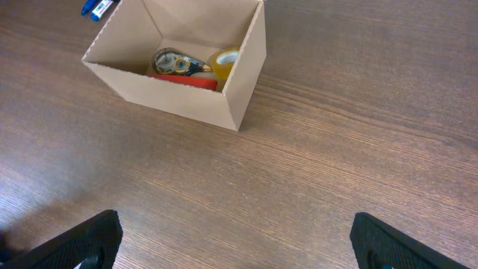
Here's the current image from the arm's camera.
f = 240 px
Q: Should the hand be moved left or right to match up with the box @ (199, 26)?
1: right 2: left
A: 2: left
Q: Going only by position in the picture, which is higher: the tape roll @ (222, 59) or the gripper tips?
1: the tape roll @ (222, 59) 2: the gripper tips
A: 1: the tape roll @ (222, 59)
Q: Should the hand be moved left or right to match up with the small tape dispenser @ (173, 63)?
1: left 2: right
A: 1: left
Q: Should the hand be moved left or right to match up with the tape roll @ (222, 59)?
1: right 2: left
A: 2: left
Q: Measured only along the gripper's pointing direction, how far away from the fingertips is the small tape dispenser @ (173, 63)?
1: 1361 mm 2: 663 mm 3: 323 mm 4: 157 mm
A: 3: 323 mm
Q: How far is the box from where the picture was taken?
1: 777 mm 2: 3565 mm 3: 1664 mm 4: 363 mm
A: 4: 363 mm
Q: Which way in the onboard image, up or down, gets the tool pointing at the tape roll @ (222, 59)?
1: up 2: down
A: 1: up
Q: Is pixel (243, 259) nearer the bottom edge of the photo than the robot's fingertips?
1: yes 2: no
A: 1: yes
